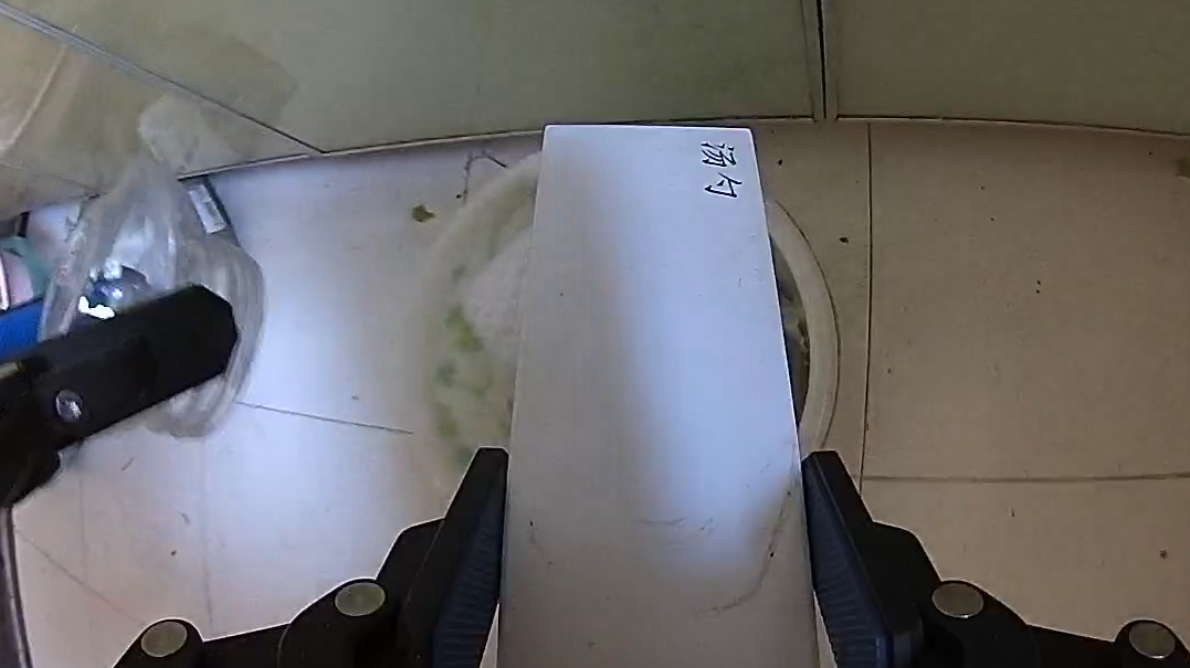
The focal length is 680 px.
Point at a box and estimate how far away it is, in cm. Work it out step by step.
Pixel: (657, 511)
Opposite edges: (505, 516), (801, 512)
Apparent size = sqrt((801 - 505)^2 + (516 - 512)^2) = 296 px
Actual size: about 4.7 cm
Depth = focal length * actual size / apparent size = 680 * 4.7 / 296 = 10.8 cm
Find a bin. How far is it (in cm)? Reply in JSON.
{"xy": [472, 324], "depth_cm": 43.8}
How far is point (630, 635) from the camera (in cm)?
9.3
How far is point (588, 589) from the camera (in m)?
0.097
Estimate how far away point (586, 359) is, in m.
0.120
